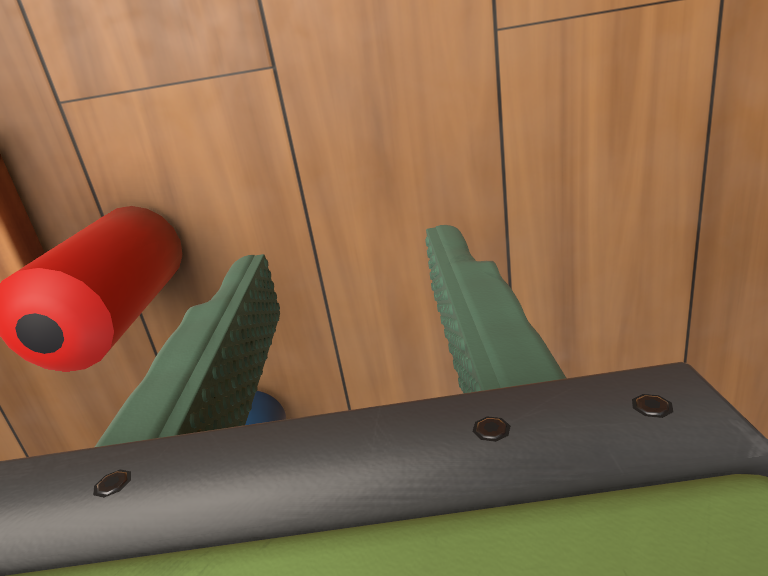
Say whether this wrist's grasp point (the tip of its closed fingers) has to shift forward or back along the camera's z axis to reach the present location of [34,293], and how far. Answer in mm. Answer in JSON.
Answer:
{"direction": "forward", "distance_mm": 66}

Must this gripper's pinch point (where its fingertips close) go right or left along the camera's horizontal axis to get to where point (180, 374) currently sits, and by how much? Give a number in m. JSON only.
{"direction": "left", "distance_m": 0.032}

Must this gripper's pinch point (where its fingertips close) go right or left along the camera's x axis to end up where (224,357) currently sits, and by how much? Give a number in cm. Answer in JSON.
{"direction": "left", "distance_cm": 2.6}

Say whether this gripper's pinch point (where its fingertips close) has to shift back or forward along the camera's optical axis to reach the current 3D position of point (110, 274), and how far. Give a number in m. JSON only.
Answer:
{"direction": "forward", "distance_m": 0.095}

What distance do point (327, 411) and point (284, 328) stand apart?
0.09 meters

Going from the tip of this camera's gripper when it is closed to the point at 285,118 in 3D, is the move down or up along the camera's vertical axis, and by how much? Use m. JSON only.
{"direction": "up", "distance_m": 0.105}

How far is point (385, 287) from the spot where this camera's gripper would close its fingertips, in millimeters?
211

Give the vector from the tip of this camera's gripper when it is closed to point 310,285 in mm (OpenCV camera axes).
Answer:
(-43, 4, 208)

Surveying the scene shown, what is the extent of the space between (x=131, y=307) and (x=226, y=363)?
0.636 ft

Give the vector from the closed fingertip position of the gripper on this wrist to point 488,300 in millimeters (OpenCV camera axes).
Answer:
(36, 8, -63)

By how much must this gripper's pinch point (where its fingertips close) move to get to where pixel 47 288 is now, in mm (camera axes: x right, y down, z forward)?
(-150, 6, 68)

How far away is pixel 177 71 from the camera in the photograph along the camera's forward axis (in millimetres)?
330

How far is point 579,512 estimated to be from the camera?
54 mm

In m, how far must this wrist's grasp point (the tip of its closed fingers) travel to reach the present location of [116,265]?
0.17

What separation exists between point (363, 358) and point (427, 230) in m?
0.26

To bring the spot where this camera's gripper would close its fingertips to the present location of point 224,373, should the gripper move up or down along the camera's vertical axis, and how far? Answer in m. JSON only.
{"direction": "down", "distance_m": 0.026}

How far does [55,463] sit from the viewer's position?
0.07m

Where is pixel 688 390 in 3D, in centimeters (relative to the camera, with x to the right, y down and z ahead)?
(4.0, 1.3, 6.9)

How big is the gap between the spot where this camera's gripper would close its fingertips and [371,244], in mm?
198

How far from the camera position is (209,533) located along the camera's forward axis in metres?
0.06
